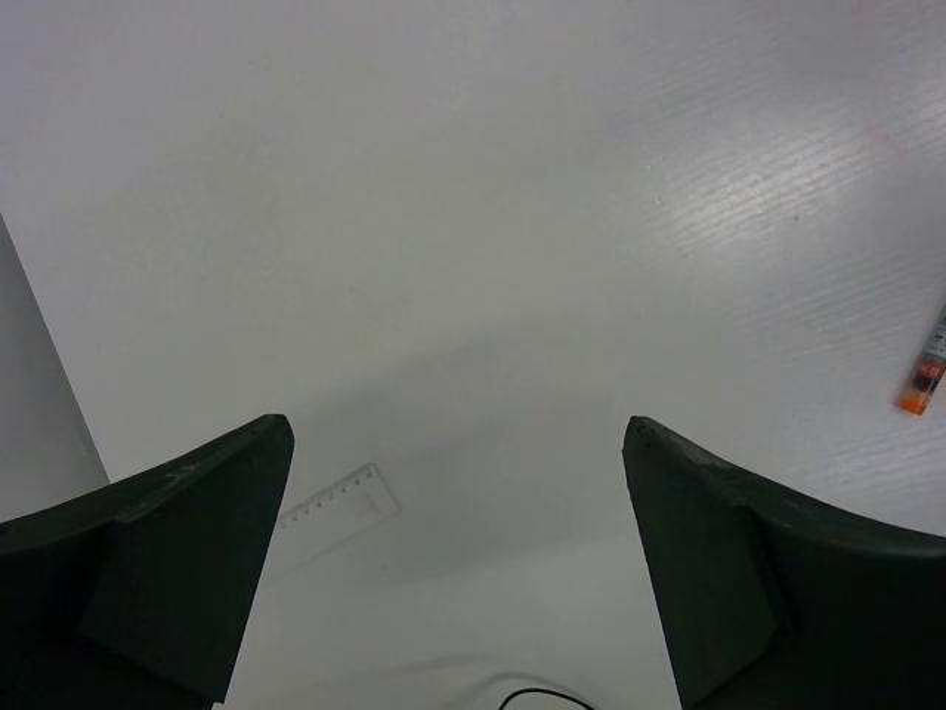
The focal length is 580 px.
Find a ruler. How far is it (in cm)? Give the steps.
Location: (359, 502)
Endpoints: (305, 500), (332, 548)
Span in pixels = √((332 - 305)² + (548 - 500)²) = 55 px
Physical span ≈ 3.3 cm
Depth = focal length · physical span / span in pixels = 580 · 3.3 / 55 = 34.8 cm
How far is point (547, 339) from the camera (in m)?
0.304
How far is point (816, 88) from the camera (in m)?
0.260
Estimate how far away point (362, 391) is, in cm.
33.4
